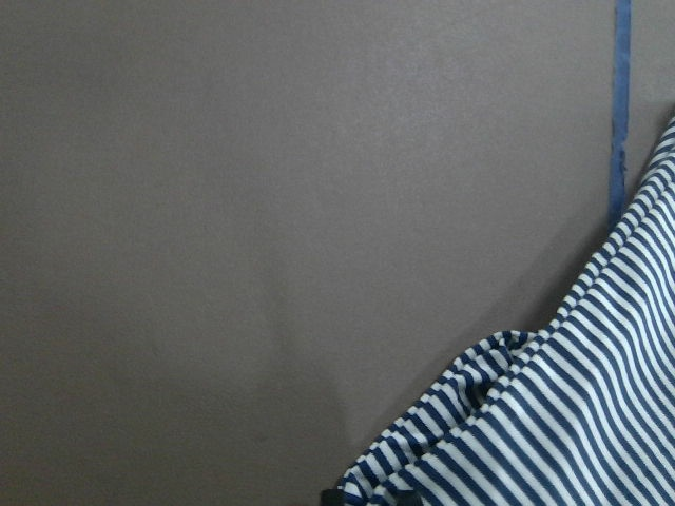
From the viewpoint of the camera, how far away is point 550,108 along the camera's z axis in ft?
0.73

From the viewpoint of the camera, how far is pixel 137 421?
15.4 centimetres

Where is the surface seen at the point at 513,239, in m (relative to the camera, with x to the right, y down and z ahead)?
(0.074, -0.007, 0.208)

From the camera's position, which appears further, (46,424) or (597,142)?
(597,142)

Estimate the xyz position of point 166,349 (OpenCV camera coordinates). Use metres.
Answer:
(-0.056, 0.031, 0.160)

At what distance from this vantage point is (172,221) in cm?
16.8

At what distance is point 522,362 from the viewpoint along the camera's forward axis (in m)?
0.18

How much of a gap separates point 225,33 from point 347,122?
5.6cm

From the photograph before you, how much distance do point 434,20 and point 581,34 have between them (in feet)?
0.26

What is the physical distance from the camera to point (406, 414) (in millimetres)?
180

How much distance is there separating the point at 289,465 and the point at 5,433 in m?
0.09

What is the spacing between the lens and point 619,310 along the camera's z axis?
0.20m

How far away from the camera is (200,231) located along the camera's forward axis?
17.0cm

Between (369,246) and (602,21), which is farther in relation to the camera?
(602,21)

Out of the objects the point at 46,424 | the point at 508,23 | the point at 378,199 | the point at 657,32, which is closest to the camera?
the point at 46,424

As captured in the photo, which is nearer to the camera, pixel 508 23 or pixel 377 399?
pixel 377 399

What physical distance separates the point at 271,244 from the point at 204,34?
0.269ft

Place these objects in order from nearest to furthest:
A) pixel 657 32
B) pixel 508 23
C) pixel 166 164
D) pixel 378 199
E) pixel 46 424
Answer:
pixel 46 424 → pixel 166 164 → pixel 378 199 → pixel 508 23 → pixel 657 32

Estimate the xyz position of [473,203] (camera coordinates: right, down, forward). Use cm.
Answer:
(5.6, -2.2, 20.5)

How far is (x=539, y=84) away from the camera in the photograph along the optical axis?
22.3 cm

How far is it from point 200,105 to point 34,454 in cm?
12.5

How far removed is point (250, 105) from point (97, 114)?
52 millimetres

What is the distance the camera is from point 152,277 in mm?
163
